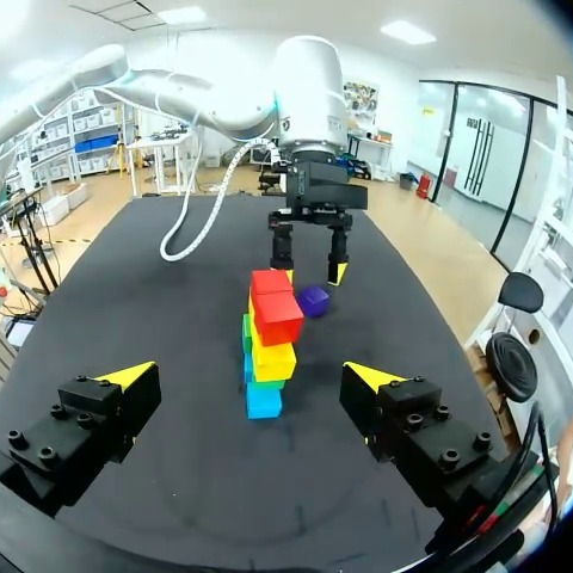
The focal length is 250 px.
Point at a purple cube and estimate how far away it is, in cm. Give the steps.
Pixel: (314, 299)
Edge pixels: (307, 286), (322, 315)
Span in the image = √((322 - 307)² + (315 - 286)²) = 33 px
True span ≈ 4.5 cm
Depth = focal length · true span / span in the image = 250 · 4.5 / 33 = 34.1 cm
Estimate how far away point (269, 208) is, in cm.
62.6
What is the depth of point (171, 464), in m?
0.18
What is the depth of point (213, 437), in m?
0.21
